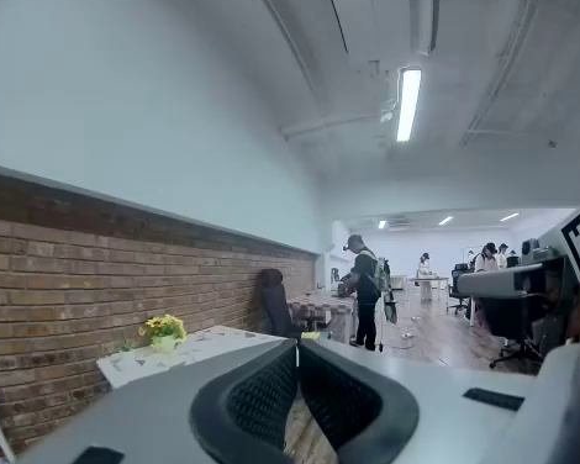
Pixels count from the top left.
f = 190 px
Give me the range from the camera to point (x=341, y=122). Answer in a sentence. From the lens, point (x=341, y=122) is about 2.00 m away.
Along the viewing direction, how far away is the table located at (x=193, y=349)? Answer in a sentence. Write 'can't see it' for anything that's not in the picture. The camera depth at the table located at (x=193, y=349) is 0.75 m.
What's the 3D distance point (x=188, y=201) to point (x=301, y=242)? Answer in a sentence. The direct distance between point (x=188, y=201) and point (x=301, y=242) works out to 1.74 m.
